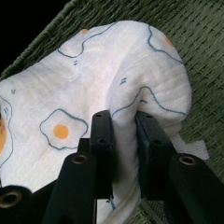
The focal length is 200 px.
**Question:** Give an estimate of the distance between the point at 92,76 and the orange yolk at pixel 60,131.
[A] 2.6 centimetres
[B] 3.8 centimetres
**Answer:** B

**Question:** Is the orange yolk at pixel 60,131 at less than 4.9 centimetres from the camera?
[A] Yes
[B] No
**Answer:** B

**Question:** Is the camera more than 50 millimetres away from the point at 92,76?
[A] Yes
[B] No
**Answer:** A

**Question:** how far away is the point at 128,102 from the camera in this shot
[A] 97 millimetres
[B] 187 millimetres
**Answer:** A

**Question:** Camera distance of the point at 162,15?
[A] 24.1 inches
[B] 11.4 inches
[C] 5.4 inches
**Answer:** B

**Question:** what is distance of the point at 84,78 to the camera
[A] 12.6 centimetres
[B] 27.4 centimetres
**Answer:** A

